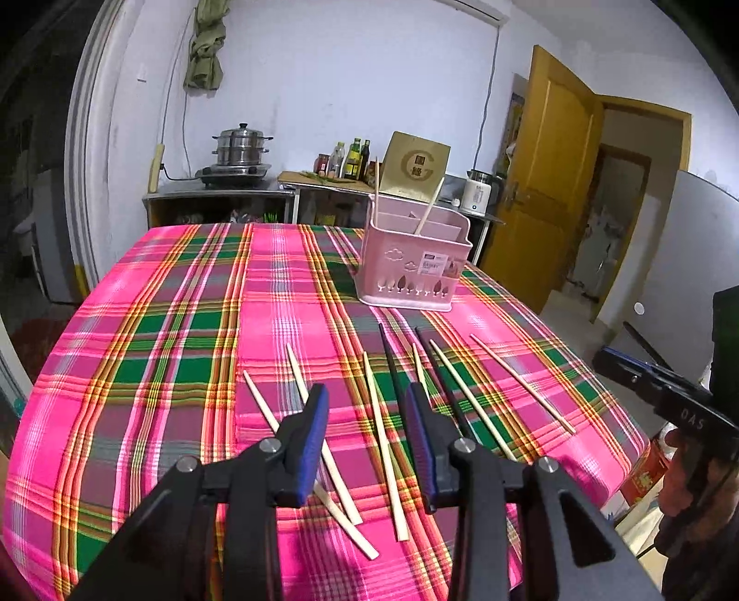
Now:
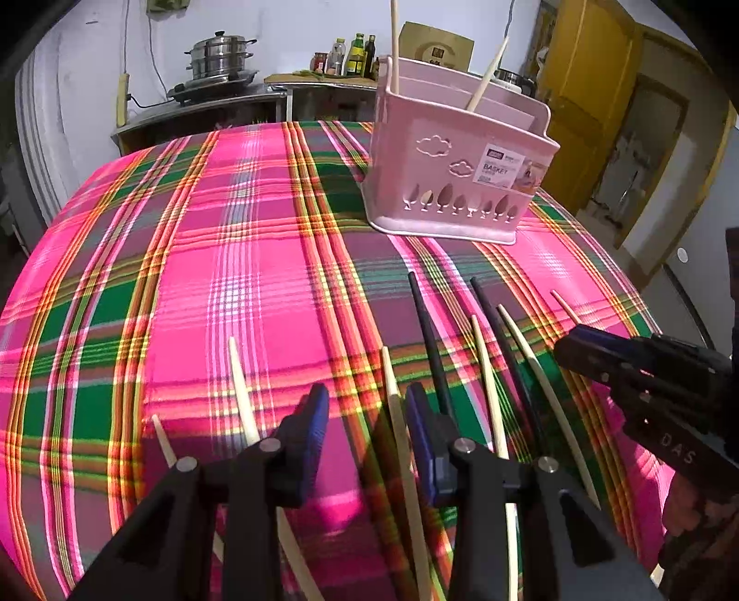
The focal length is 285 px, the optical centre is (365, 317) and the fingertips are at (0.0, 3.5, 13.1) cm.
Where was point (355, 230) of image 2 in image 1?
[351, 302]
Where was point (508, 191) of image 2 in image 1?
[441, 278]
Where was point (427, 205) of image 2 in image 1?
[391, 289]
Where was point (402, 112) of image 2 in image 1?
[377, 236]
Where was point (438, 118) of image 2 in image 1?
[396, 239]
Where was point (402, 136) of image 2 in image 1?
[377, 250]
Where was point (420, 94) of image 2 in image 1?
[389, 225]
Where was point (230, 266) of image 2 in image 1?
[281, 313]
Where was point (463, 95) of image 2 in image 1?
[414, 222]
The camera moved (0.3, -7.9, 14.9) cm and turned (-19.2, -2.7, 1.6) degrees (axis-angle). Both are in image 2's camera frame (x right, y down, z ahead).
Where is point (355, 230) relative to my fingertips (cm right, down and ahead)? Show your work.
Match in image 1: (351, 302)
Lens distortion: too large to triangulate
Estimated depth ≈ 21.3 cm
Right of the camera ≈ -0.7 cm
Down from the camera ≈ -6.7 cm
From the fingertips = (right, down, depth) - fingertips = (-0.7, -6.7, 21.3) - (0.0, 3.5, 13.1) = (-0.7, -10.2, 8.2) cm
Would the fingertips close on that exact spot? no
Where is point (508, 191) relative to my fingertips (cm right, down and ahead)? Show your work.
Match in image 1: (441, 278)
Lens distortion: too large to triangulate
Estimated depth ≈ 19.6 cm
Right of the camera ≈ 11.8 cm
Down from the camera ≈ -10.3 cm
From the fingertips = (right, down, depth) - fingertips = (11.8, -10.3, 19.6) - (0.0, 3.5, 13.1) = (11.8, -13.8, 6.5) cm
Would the fingertips close on that exact spot? no
